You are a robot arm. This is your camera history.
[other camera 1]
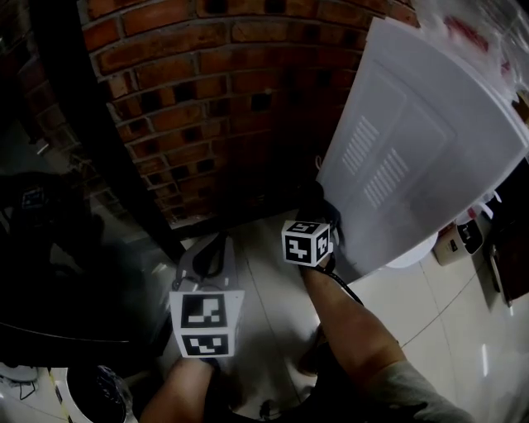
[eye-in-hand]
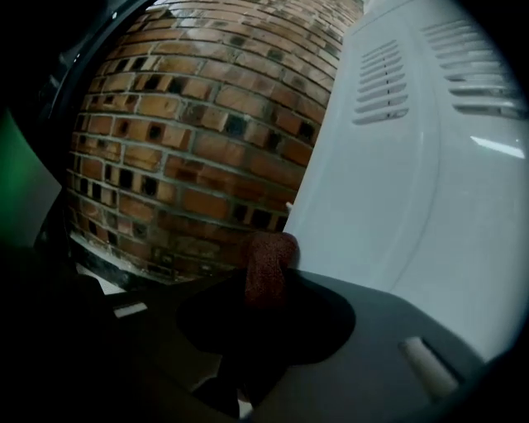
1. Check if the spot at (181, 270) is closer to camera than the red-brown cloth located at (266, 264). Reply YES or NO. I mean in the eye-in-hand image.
NO
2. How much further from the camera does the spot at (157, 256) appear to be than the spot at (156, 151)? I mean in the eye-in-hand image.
Approx. 5.6 centimetres
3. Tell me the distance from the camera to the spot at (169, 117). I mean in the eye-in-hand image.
Approx. 18.9 centimetres
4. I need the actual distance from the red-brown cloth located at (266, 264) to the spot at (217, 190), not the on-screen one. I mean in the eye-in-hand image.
Approx. 22.7 centimetres
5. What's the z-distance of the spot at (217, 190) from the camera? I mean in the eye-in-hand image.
Approx. 25.9 centimetres
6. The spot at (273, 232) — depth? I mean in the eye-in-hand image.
Approx. 31.7 centimetres
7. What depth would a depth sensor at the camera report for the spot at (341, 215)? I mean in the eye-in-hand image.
Approx. 8.4 centimetres
